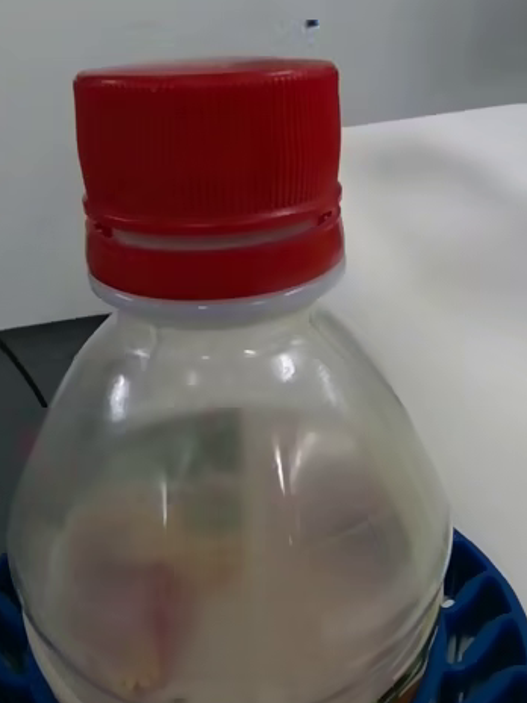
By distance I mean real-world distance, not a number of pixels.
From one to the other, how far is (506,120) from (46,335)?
158.3 centimetres

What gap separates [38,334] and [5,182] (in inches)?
20.51

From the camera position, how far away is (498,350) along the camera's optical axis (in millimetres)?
401

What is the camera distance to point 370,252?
21.61 inches

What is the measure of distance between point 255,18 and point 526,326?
4.964 feet

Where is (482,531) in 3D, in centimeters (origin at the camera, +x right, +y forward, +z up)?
(10.0, 27.9, -8.1)

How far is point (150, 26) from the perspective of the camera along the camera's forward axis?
158.0 cm

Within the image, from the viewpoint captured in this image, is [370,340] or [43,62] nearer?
[370,340]

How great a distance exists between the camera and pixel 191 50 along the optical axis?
1.629m

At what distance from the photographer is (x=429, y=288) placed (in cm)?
48.1

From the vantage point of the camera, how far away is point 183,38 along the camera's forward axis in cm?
160.9

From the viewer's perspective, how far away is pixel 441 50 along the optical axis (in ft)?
5.644

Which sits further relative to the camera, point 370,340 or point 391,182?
point 391,182

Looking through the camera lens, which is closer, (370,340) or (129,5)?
(370,340)

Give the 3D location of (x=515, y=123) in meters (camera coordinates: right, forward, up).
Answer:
(0.373, 0.869, 0.337)

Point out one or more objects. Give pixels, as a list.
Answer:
- bottle [232,506]

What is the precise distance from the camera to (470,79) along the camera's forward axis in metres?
1.775

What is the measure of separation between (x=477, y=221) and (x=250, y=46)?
1.318m
